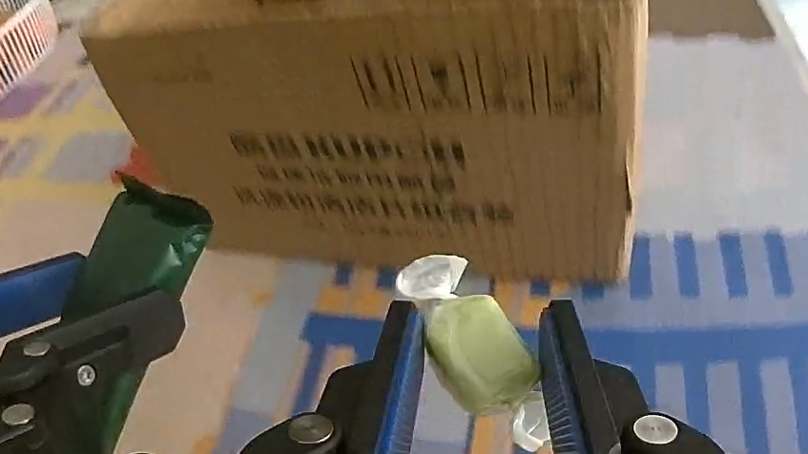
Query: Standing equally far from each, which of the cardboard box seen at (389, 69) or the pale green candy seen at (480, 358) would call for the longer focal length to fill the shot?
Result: The pale green candy
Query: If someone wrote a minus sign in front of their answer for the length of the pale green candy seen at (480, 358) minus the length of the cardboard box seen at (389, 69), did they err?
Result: No
